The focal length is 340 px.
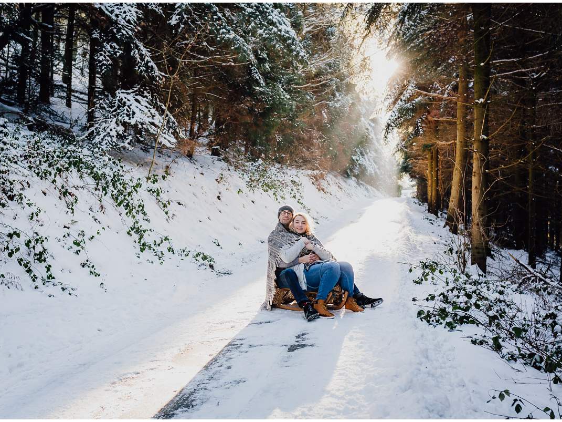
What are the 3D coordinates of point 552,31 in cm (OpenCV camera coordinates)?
(518, -342, 635)

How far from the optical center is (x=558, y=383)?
111 inches

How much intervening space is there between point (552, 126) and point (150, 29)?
11.7 m

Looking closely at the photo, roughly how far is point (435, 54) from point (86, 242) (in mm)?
9176

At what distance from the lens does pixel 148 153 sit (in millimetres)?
12183

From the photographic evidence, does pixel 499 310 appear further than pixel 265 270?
No

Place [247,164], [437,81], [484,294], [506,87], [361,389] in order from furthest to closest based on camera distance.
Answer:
[247,164] → [437,81] → [506,87] → [484,294] → [361,389]

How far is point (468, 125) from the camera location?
12807mm

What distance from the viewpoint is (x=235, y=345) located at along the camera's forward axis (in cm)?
384

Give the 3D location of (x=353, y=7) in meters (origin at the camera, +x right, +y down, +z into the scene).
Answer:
(1.67, -4.65, 7.66)

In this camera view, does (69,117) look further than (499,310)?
Yes

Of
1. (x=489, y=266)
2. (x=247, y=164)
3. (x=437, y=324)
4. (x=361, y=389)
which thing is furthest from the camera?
(x=247, y=164)

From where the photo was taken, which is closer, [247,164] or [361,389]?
[361,389]

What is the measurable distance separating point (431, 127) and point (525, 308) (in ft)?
40.4

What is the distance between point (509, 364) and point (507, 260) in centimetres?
904

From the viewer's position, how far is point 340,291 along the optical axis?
4.86 meters

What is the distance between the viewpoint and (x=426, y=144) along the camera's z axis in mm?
15137

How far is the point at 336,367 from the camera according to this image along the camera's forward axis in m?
3.20

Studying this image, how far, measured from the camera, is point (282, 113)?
537 inches

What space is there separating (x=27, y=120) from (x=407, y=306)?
1155cm

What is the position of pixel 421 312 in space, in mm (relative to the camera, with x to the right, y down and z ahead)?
(1753, 1267, 4172)

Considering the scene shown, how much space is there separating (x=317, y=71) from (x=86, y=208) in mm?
13513

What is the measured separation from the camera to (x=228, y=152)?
16505 millimetres
